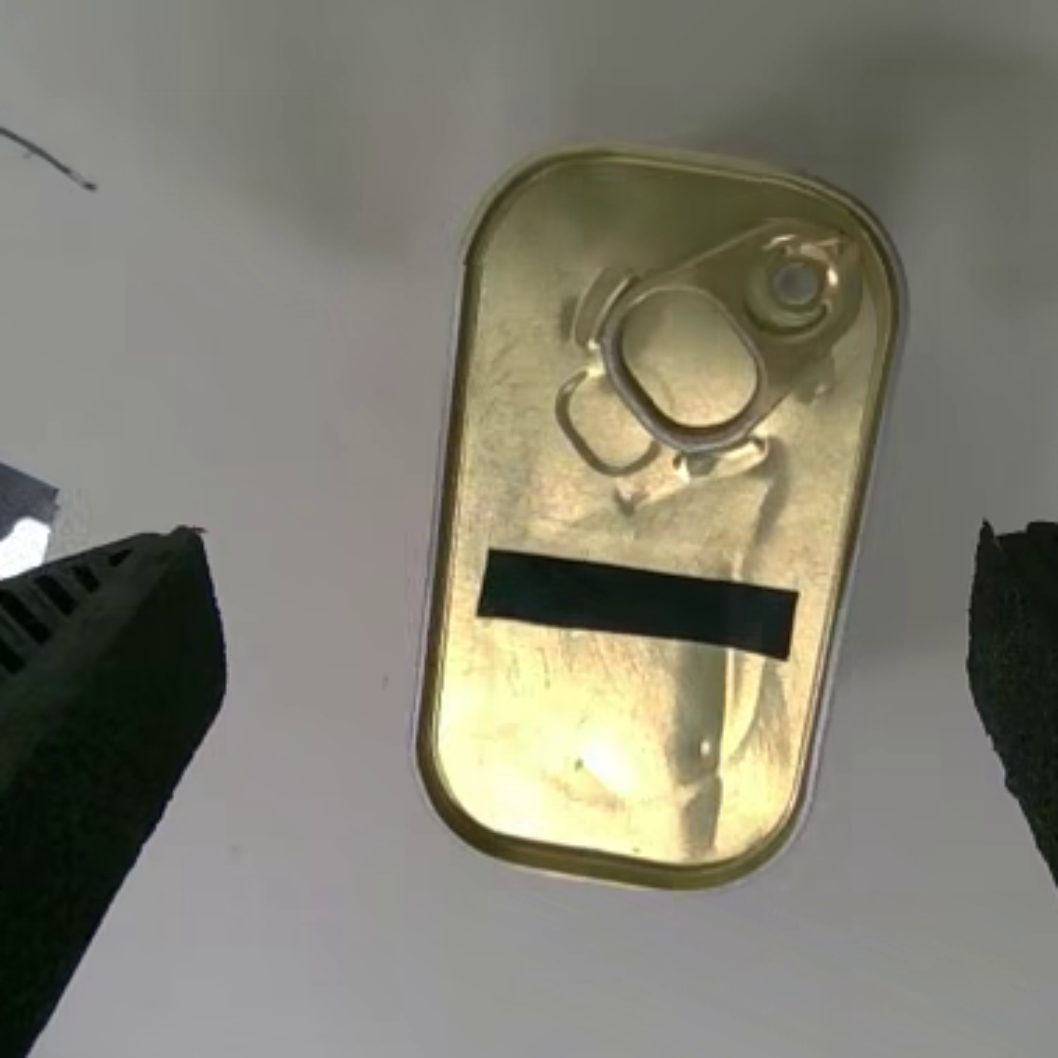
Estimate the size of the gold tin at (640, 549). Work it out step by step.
Physical span ≈ 10.3 cm
Endpoints: (586, 875), (705, 159)
Span in pixels = √((705 − 586)² + (875 − 159)²) = 726 px
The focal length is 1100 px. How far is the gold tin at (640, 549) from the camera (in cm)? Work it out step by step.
Depth = focal length × physical span ÷ span in pixels = 1100 × 10.3 ÷ 726 = 15.6 cm
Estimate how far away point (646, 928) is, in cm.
21.8
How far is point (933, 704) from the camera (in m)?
0.205
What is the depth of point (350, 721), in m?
0.210
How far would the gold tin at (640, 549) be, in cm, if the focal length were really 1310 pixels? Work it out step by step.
Depth = focal length × physical span ÷ span in pixels = 1310 × 10.3 ÷ 726 = 18.6 cm
